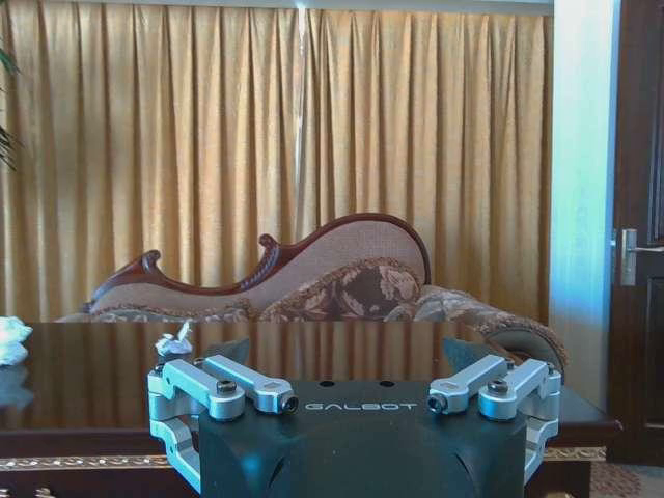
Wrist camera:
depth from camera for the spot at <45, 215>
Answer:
245.0 centimetres
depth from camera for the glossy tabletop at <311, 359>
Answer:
61.0 centimetres
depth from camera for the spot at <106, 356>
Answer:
60.9 centimetres
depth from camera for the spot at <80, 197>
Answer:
247.1 centimetres
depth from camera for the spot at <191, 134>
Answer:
247.6 centimetres
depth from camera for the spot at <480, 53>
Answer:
257.9 centimetres
